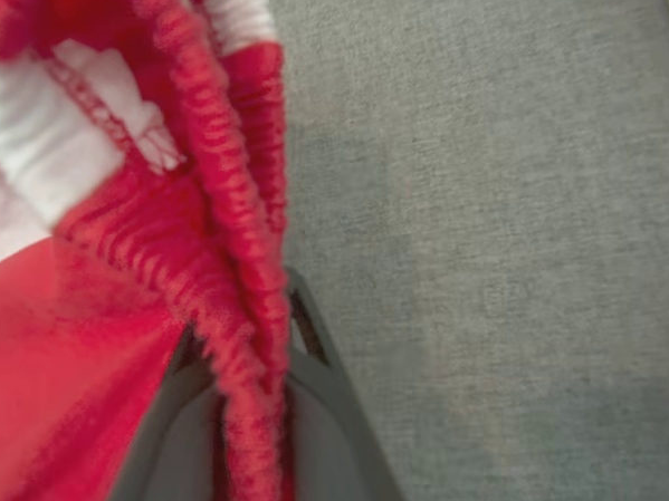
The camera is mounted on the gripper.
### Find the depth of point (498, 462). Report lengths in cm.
13.7

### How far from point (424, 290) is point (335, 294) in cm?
2.3

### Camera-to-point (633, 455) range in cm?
13.2

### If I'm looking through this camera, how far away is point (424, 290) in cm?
14.8

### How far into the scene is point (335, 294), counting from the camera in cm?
15.2

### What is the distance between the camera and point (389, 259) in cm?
15.1

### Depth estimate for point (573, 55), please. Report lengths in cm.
15.3

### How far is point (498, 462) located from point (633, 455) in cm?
2.8

